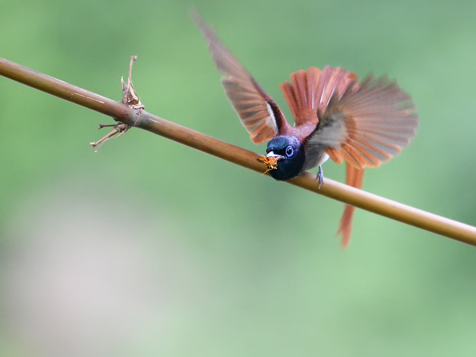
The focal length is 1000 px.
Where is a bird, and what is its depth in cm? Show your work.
Position in the image: (317, 119)
Endpoints: (191, 14), (400, 151)
Apparent span = √((400 - 191)² + (151 - 14)²) = 250 px
Physical span ≈ 13.5 cm
Depth = focal length · physical span / apparent span = 1000 · 13.5 / 250 = 54.0 cm
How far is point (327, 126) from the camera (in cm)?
52.8
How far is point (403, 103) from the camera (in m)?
0.509
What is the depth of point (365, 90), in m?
0.502
